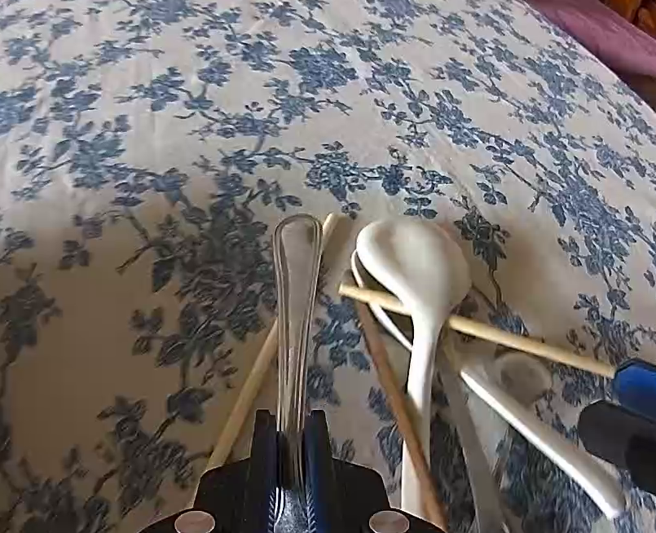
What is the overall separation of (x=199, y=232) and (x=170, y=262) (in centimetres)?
2.2

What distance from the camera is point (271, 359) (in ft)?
0.65

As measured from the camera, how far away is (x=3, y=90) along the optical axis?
297mm

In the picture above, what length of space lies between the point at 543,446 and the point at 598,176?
234 mm

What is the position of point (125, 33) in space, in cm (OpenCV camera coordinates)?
(-16.3, -19.7, 36.0)

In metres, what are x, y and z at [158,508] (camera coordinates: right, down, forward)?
(-0.058, 0.083, 0.152)

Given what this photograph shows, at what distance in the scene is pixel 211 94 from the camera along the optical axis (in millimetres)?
309

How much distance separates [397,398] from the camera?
188 mm

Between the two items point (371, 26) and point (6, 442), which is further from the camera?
point (371, 26)

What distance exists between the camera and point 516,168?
30.5 cm

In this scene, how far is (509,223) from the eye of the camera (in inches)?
10.62

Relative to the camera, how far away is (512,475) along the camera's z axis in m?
0.18

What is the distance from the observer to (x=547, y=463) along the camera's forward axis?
0.599ft

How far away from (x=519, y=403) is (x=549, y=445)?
30mm

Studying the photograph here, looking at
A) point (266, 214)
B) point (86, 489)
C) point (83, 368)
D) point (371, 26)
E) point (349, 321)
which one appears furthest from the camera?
point (371, 26)

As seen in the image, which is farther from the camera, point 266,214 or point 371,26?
point 371,26

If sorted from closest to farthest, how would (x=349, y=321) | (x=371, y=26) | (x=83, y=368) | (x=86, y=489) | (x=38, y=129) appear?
(x=86, y=489), (x=83, y=368), (x=349, y=321), (x=38, y=129), (x=371, y=26)

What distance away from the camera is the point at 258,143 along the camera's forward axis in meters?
0.28

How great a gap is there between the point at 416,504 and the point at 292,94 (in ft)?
0.84

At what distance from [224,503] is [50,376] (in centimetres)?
13.0

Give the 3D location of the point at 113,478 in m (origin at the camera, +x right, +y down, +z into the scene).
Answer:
(-0.076, 0.075, 0.155)

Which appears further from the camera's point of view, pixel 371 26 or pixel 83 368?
pixel 371 26

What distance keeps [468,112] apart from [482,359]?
20.5cm
